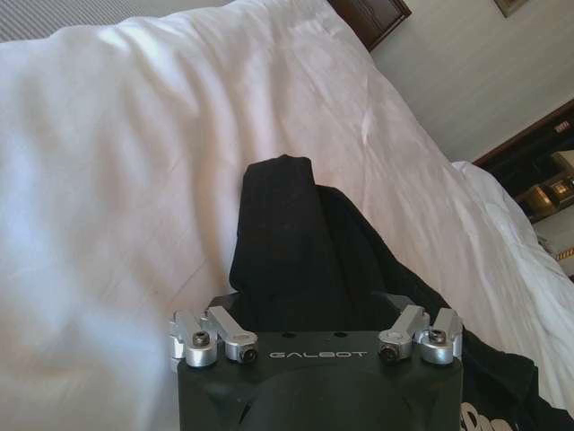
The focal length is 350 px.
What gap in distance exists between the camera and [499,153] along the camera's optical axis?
328.8 cm

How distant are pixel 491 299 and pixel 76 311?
719mm

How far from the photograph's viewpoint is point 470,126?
3.330 metres

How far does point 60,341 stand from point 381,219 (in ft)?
1.220

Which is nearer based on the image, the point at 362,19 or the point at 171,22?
the point at 171,22

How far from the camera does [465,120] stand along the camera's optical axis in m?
3.313

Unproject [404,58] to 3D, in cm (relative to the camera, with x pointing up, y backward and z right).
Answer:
(141.8, -309.7, 103.3)

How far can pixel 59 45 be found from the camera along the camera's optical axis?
22.3 cm

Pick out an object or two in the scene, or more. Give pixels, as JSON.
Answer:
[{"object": "black sleeve", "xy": [282, 225]}]

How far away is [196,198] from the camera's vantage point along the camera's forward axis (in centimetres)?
21.7

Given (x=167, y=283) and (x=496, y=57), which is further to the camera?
(x=496, y=57)

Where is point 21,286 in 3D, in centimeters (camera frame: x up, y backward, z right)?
(-2.6, -13.4, -10.2)

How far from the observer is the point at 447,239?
641 mm

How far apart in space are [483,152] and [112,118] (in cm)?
387.6

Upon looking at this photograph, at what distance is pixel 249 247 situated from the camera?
229 mm

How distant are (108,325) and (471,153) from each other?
3.888 meters

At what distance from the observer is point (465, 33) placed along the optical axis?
2918 mm

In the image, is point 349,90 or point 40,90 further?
point 349,90
